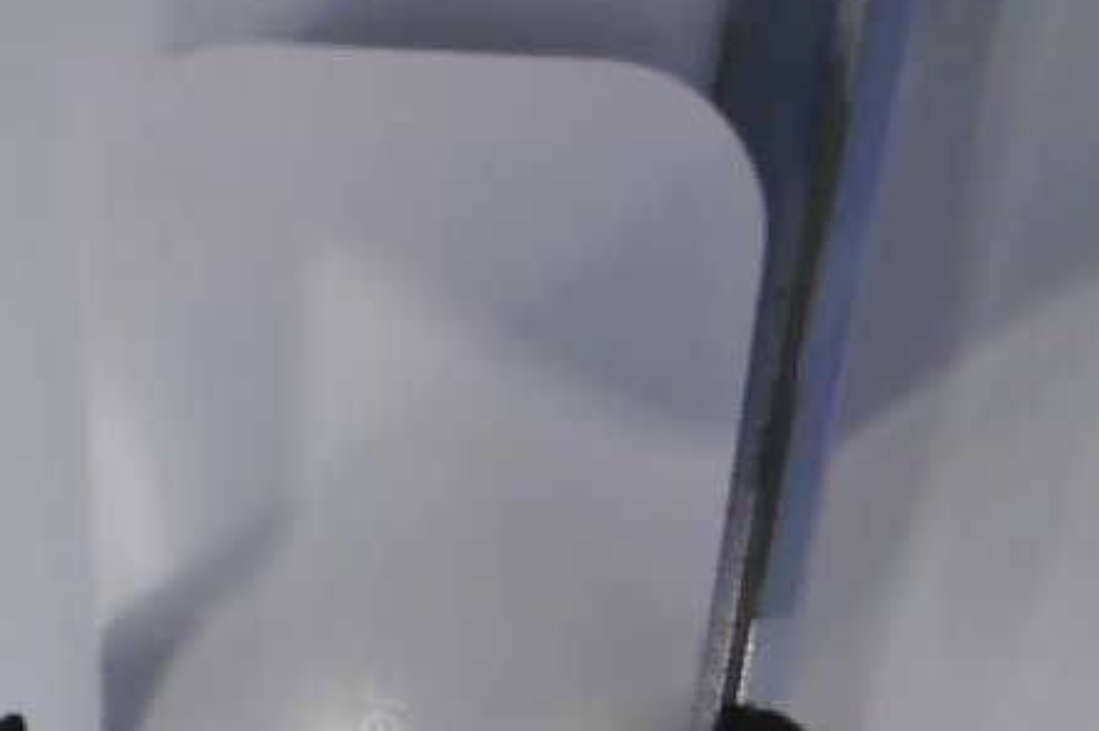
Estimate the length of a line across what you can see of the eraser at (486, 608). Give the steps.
Actual span ≈ 6.0 cm
Opposite edges: (97, 558), (704, 637)
Span in pixels = √((704 − 97)² + (637 − 558)²) = 612 px
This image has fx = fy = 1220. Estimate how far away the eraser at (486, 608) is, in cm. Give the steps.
Distance from the camera = focal length × actual span ÷ span in pixels = 1220 × 6.0 ÷ 612 = 12.0 cm
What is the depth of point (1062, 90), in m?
0.132
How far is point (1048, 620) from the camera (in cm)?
15.5
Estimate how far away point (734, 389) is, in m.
0.110
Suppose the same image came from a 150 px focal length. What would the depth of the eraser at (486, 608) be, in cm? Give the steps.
Distance from the camera = focal length × actual span ÷ span in pixels = 150 × 6.0 ÷ 612 = 1.5 cm
